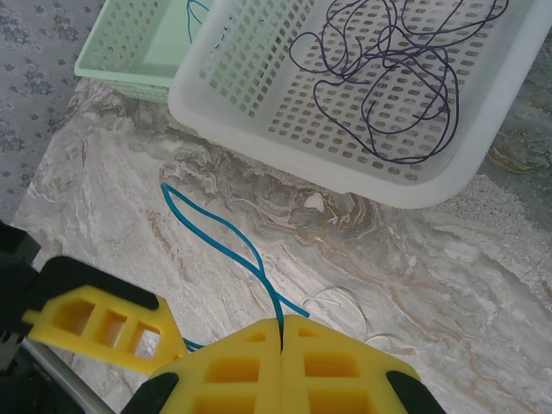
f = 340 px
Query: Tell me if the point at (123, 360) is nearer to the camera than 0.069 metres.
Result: No.
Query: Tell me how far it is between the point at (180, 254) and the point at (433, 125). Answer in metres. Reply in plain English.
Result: Straight-line distance, the point at (180, 254) to the point at (433, 125): 0.29 metres.
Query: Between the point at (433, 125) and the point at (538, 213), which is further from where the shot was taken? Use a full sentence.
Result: Out of the point at (538, 213) and the point at (433, 125), the one further from the camera is the point at (433, 125).
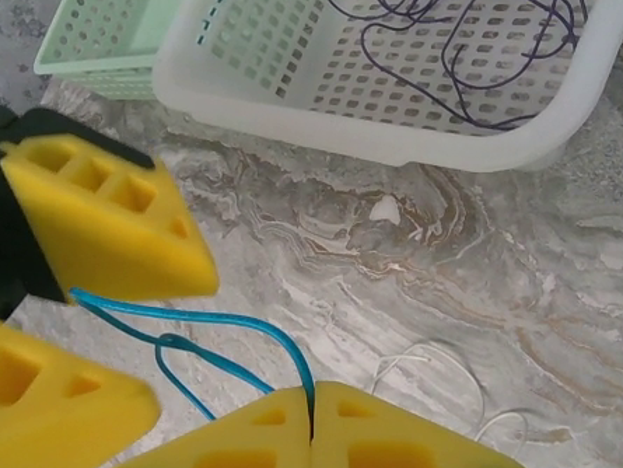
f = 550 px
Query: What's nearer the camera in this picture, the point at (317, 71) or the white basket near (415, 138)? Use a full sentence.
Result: Between the point at (317, 71) and the white basket near (415, 138), the one closer to the camera is the white basket near (415, 138).
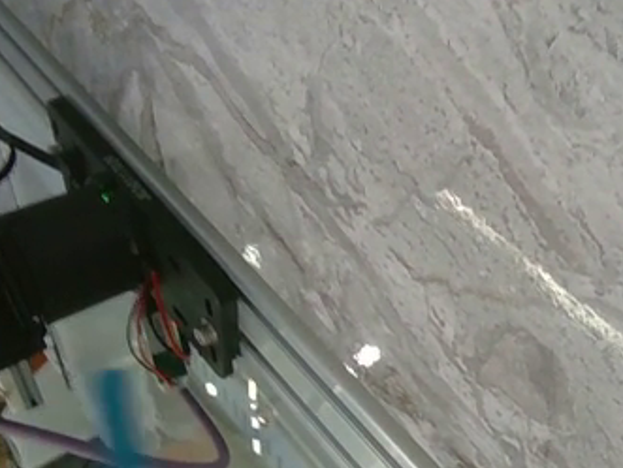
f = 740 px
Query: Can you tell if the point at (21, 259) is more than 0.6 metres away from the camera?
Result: No.
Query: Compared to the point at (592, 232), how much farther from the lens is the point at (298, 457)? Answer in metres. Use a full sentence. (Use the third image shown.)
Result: How much farther the point at (298, 457) is than the point at (592, 232) from the camera: 0.22 metres.
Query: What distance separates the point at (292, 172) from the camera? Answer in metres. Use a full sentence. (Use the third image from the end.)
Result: Seen from the camera, the point at (292, 172) lies at a depth of 0.23 metres.
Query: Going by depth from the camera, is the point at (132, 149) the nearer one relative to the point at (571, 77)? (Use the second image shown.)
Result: Yes.
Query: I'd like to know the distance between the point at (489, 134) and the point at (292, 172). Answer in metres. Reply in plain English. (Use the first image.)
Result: Straight-line distance, the point at (489, 134) to the point at (292, 172): 0.12 metres.
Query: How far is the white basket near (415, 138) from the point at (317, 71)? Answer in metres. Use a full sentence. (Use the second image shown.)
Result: The point at (317, 71) lies at a distance from the white basket near (415, 138) of about 0.20 metres.
